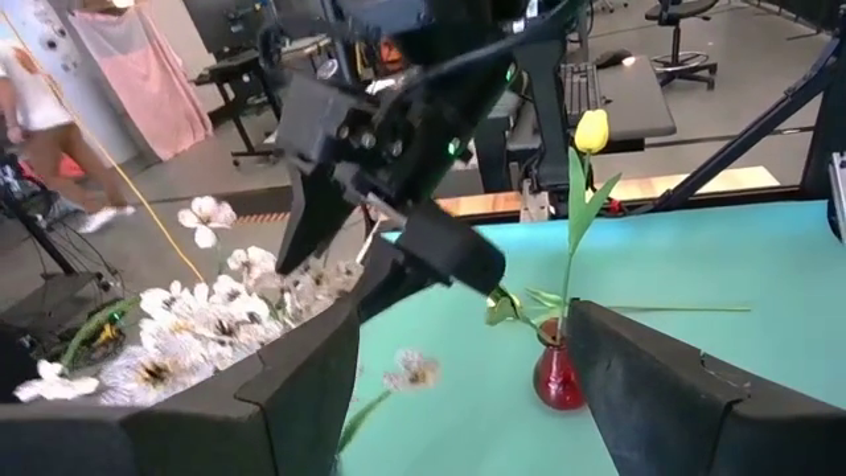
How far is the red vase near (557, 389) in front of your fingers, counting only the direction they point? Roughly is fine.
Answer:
Still 11 in.
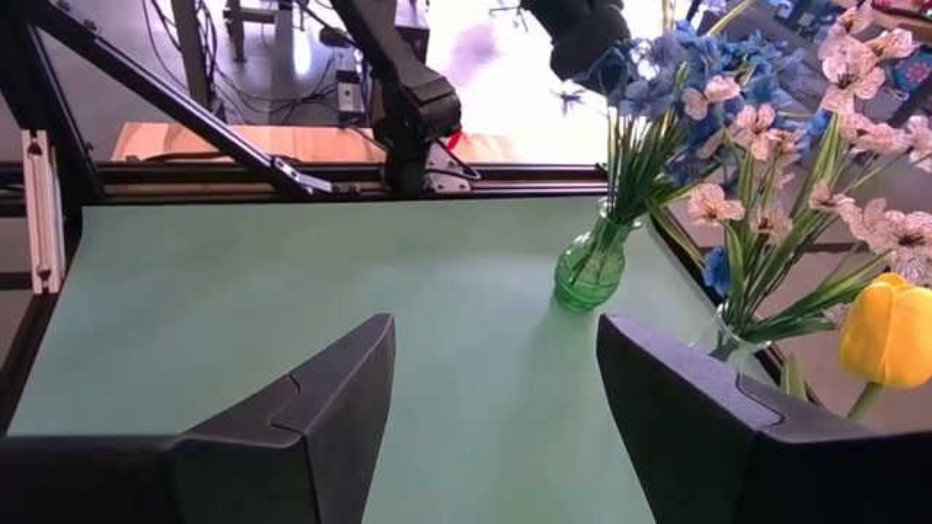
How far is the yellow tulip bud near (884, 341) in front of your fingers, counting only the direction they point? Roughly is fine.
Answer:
Still 3 in.
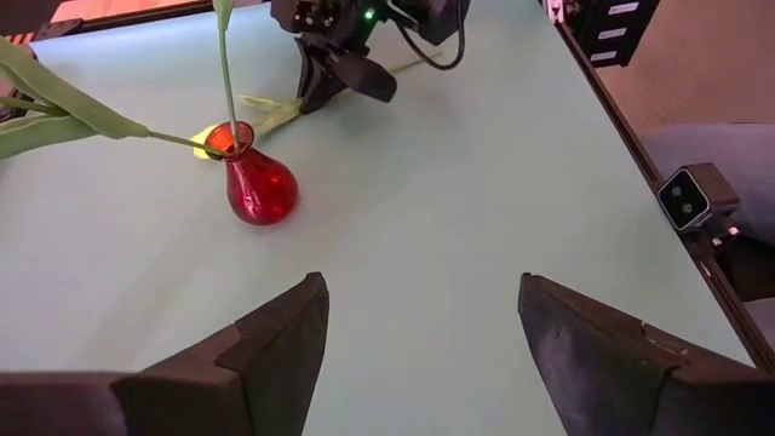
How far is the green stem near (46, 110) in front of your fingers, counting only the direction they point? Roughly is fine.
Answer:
Still 4 in.
